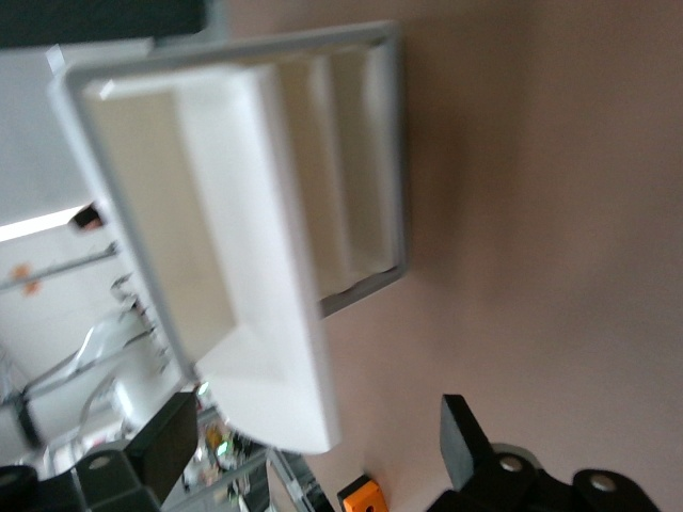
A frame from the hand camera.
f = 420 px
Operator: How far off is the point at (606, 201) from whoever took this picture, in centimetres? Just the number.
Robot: 29.2
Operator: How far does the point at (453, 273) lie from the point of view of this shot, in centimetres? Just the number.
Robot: 45.2
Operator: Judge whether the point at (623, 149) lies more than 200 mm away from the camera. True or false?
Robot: true
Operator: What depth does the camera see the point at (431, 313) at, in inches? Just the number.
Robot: 20.1
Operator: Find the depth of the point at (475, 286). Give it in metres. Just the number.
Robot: 0.431
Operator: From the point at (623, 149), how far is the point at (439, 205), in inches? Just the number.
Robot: 7.3
